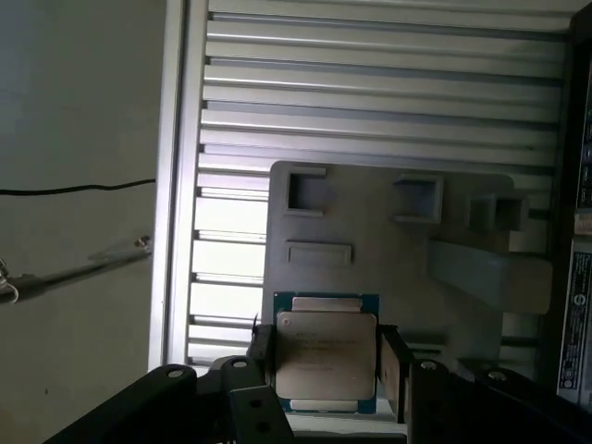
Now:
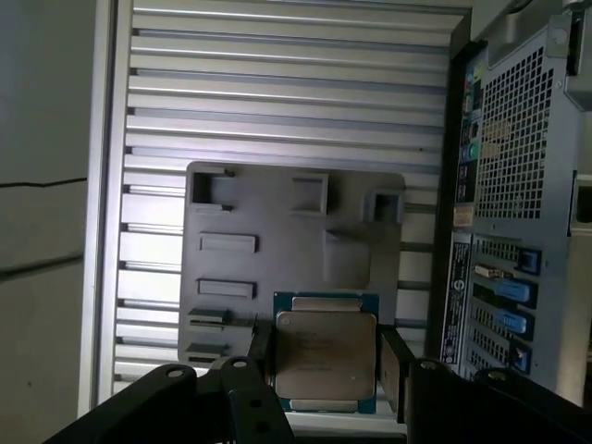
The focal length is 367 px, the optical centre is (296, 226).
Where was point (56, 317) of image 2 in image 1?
[74, 324]
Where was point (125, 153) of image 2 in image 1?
[198, 152]
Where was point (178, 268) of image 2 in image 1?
[260, 281]
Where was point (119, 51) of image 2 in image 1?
[193, 39]
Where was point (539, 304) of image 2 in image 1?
out of view
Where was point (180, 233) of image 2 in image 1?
[262, 242]
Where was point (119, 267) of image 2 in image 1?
[191, 280]
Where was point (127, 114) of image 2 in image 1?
[201, 108]
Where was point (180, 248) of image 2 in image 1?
[263, 258]
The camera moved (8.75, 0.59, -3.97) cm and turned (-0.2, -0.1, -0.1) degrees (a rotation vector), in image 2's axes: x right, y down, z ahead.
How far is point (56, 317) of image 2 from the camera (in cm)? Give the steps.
Match in image 1: (74, 324)
Lens distortion: small
With the camera's turn undone = (74, 324) rotated by (0.2, 0.1, 0.1) degrees = (75, 322)
Parallax in x = 75 − 56 = 19 px
Pixels from centre = 75 − 296 = -221 px
Depth = (focal length × move right − pixels from centre × move ahead) / parallax = (367 × 8.75 − (-221) × (-3.97)) / 19 = (3211.25 − 877.37) / 19 = 2333.88 / 19 = 122.8 cm
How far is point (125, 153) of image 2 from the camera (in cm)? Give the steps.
Match in image 1: (198, 152)
Lens distortion: small
With the camera's turn undone = (198, 152) rotated by (0.2, 0.1, 0.1) degrees = (199, 151)
Parallax in x = 199 − 125 = 74 px
Pixels from centre = 199 − 296 = -97 px
Depth = (focal length × move right − pixels from centre × move ahead) / parallax = (367 × 8.75 − (-97) × (-3.97)) / 74 = (3211.25 − 385.09) / 74 = 2826.16 / 74 = 38.2 cm
